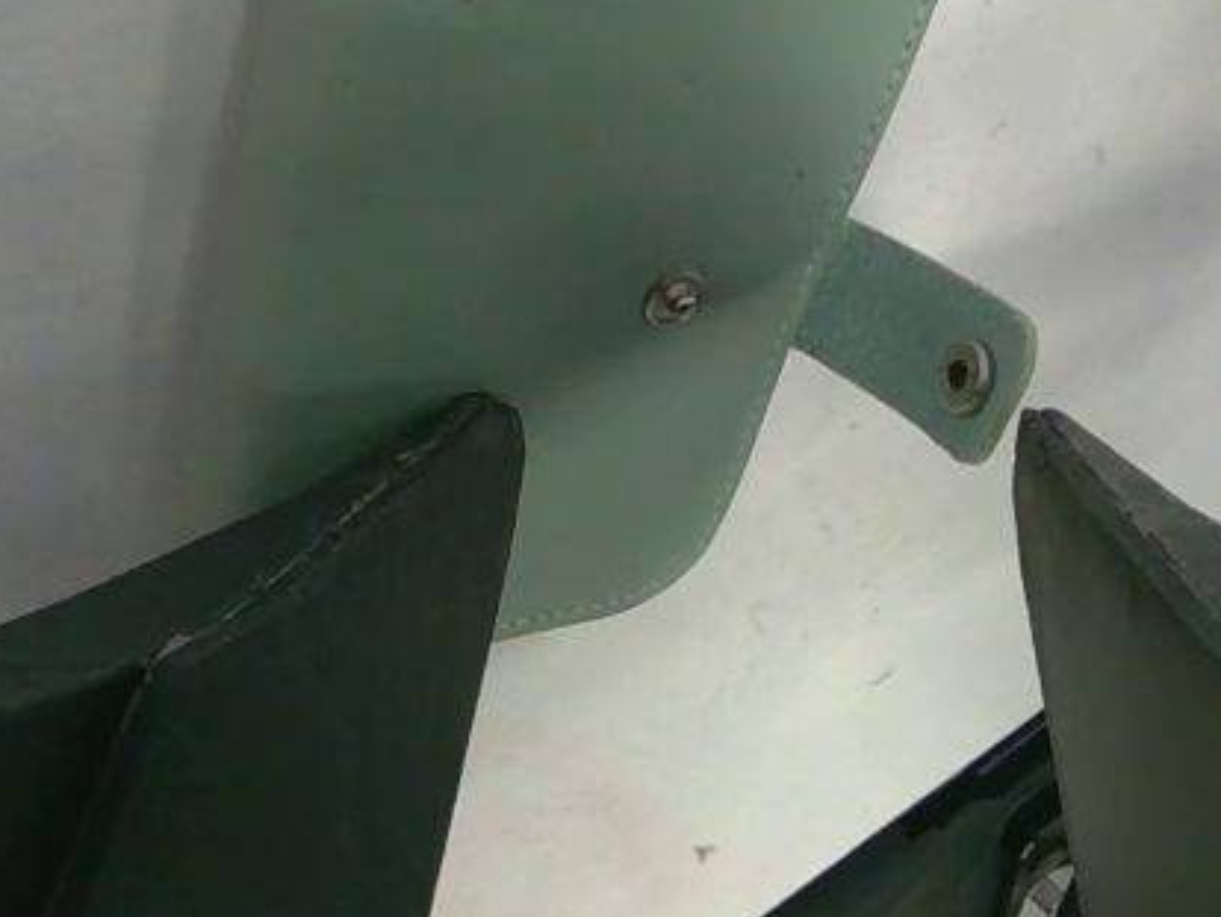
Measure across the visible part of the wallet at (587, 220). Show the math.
Real size ≈ 9.4 cm
Endpoints: (233, 151), (1000, 302)
Size in pixels = √((1000 - 233)² + (302 - 151)²) = 782 px
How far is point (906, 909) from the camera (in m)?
0.331
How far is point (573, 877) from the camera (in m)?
0.223
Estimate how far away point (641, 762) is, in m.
0.222
